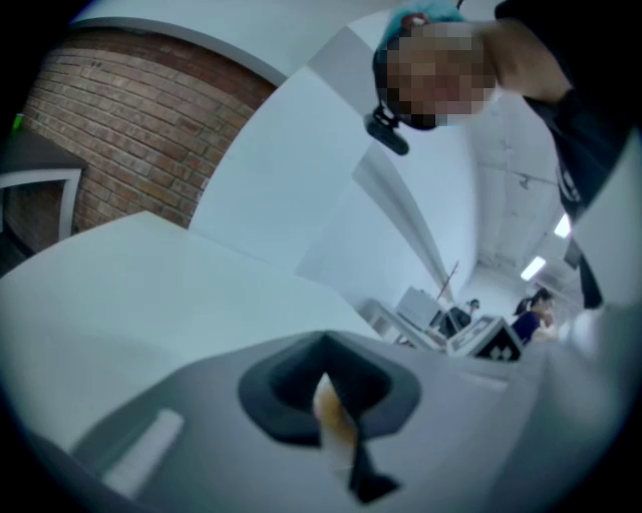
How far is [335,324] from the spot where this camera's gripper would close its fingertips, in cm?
32.4

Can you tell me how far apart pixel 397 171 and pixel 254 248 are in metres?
0.775

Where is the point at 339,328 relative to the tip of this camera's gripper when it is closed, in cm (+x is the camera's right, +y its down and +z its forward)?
(4.0, 14.2, 28.0)

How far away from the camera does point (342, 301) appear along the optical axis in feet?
2.043

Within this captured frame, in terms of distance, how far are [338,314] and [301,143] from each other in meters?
0.576

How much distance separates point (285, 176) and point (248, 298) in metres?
0.382

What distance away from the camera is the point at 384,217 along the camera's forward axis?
3.153 feet

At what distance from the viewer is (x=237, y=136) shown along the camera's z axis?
13.46 inches

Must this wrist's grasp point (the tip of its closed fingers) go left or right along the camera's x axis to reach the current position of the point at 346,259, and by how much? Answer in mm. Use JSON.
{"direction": "right", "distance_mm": 144}

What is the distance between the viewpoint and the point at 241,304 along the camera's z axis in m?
0.262

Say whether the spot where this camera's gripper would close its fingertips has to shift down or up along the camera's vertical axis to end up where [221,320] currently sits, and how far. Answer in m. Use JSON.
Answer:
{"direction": "down", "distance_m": 0.044}

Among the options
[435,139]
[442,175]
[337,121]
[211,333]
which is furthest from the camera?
[442,175]

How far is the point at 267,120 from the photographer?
1.165ft

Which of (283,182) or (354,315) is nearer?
(283,182)

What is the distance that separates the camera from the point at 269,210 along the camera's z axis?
0.469m

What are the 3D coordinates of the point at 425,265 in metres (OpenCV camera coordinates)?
(1.211, 0.094, 1.572)

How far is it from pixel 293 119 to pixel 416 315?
129.5 cm

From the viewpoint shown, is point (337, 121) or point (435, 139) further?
point (435, 139)

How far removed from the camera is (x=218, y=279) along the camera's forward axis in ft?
0.926

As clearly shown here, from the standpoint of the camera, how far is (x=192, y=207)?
486mm

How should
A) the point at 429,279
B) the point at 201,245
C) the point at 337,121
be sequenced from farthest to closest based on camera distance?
the point at 429,279 → the point at 337,121 → the point at 201,245

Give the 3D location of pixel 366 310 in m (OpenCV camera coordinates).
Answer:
(0.395, 0.474, 1.278)

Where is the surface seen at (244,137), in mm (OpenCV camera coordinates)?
(-230, -353, 350)

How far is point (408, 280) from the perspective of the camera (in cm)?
147.2

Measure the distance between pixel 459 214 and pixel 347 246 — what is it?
1.528m

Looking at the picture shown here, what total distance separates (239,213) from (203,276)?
0.245m

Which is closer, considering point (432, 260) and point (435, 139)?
point (435, 139)
